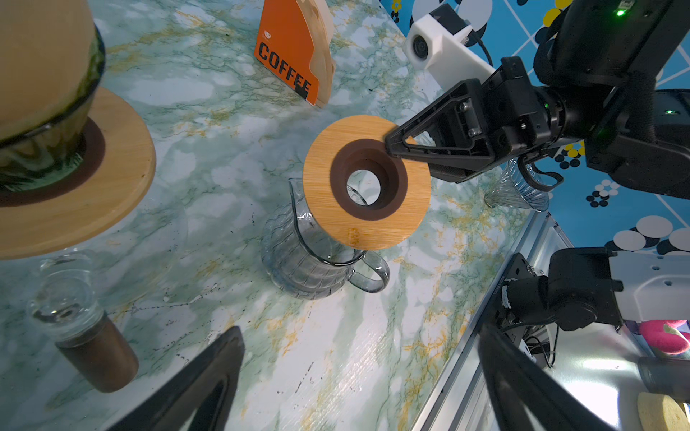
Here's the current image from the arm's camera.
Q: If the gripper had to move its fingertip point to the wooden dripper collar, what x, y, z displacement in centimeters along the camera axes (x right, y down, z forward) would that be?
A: 2.2, -2.8, 9.0
